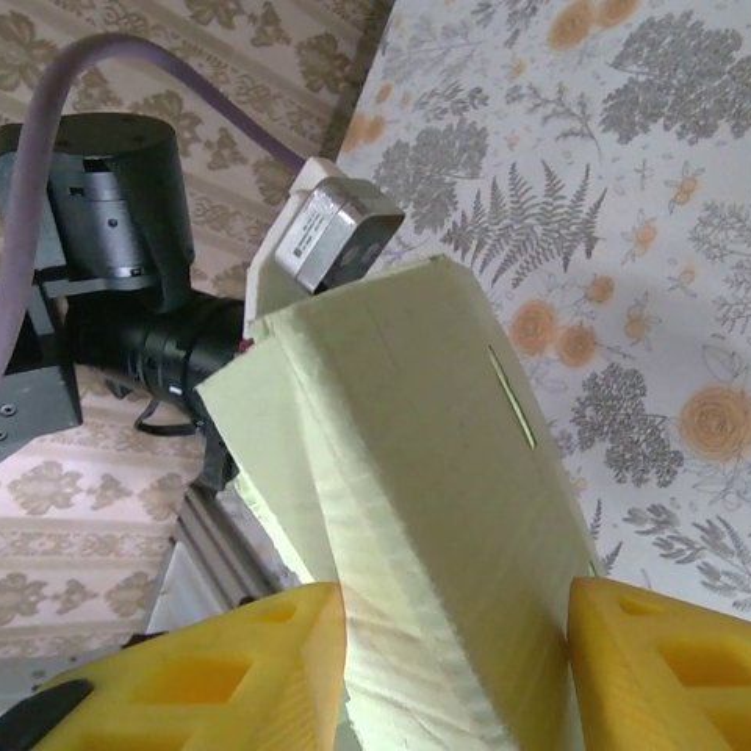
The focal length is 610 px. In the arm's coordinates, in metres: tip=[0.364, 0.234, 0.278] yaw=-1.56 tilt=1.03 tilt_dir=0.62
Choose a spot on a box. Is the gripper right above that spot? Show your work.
Box: pixel (413, 517)
Going straight down, the gripper lands at: (456, 607)
Gap right in the picture: about 0.005 m (as if seen from straight overhead; perspective puts the point's pixel left of the landing spot)
Gap up in the picture: about 0.012 m
Picture right, in the arm's axes = (cos(yaw), sin(yaw)) = (cos(-1.56), sin(-1.56)) = (0.011, -1.000)
Picture up, in the arm's axes = (-sin(yaw), cos(yaw)) = (1.000, 0.011)
Move = gap right * picture right + gap up * picture up = 0.005 * (0.011, -1.000) + 0.012 * (1.000, 0.011) = (0.012, -0.005) m
Goal = tip + move = (0.364, 0.234) + (0.012, -0.005) = (0.376, 0.229) m
Distance to move = sqrt(0.012^2 + (-0.005)^2) = 0.013 m
Lined up (within 0.02 m)? 0.013 < 0.02, so yes
